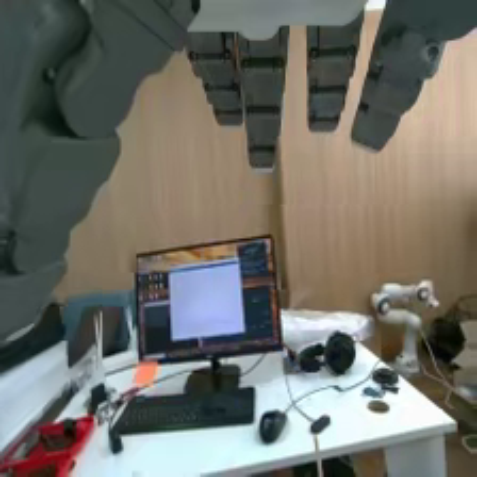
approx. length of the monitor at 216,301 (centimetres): 52.3
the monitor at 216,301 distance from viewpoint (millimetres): 1073
